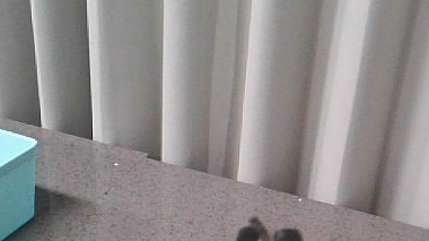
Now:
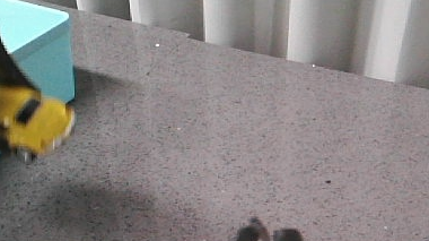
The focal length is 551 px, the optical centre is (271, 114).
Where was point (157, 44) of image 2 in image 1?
[116, 163]
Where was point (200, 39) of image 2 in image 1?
[157, 159]
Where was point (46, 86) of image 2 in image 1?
[9, 208]
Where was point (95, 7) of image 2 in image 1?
[59, 126]
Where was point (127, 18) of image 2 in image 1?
[88, 138]
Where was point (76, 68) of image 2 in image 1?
[37, 187]
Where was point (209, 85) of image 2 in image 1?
[163, 205]
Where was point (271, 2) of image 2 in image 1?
[225, 129]
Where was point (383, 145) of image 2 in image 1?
out of view
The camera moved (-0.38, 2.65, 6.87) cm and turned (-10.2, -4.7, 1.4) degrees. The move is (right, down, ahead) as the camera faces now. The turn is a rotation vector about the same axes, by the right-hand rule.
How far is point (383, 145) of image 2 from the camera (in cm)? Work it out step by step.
Match in image 1: out of view, so can't triangulate
Depth ≈ 59.3 cm
